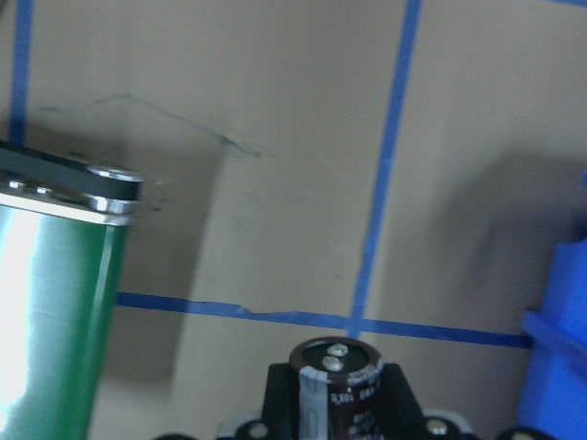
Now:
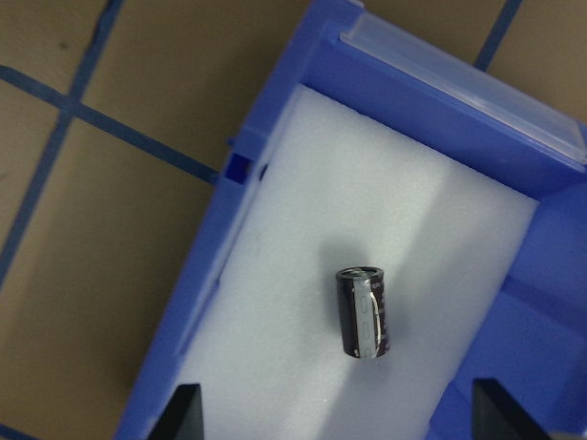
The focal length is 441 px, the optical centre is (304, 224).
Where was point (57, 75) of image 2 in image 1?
[339, 304]
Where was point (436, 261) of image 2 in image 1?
out of view
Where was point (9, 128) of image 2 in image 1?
hidden
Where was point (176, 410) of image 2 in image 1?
on the gripper
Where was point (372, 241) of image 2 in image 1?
out of view
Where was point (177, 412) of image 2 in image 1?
on the gripper
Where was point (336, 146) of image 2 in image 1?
out of view
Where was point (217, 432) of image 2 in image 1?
out of view
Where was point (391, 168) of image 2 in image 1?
out of view
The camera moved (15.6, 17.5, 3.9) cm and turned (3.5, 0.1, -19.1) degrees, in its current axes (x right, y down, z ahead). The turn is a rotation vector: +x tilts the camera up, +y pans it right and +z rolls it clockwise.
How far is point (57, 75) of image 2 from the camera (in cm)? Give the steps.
Same point in image 1: (339, 304)
Lens distortion: small
Corrected for the turn = (339, 304) rotated by (-3.5, -0.1, 19.1) degrees = (306, 339)
Shift in y = 339 - 75 = 264 px
Pixels from centre = 339 - 224 = 115 px
Depth = (focal length × move down - pixels from centre × move ahead) / shift = (441 × 17.5 - 115 × 3.9) / 264 = (7717.5 - 448.5) / 264 = 7269 / 264 = 27.5 cm
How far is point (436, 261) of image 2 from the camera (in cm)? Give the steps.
Same point in image 1: out of view, so can't triangulate
Estimated depth ≈ 30.5 cm
